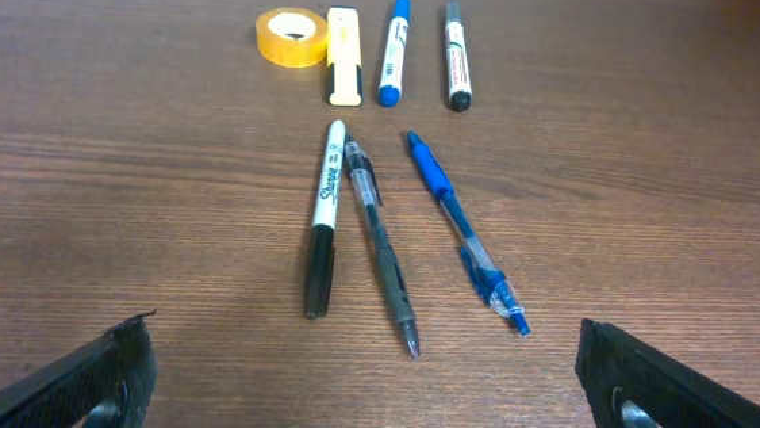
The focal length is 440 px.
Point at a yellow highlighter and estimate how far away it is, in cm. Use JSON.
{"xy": [342, 19], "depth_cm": 36.0}
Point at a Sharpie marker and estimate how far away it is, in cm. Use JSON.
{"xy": [322, 252], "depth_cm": 22.9}
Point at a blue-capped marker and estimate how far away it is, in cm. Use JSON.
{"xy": [394, 53], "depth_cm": 33.7}
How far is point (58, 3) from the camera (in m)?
0.36
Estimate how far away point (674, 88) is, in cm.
37.6
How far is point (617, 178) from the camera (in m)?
0.30
